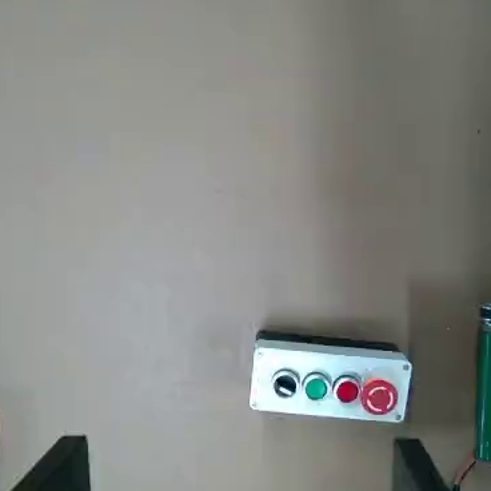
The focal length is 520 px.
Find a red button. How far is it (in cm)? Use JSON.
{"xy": [380, 394], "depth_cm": 54.1}
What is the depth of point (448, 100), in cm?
57.5
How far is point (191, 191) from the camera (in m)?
0.59
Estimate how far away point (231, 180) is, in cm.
58.7
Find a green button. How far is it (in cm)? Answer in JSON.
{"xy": [315, 384], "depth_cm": 54.8}
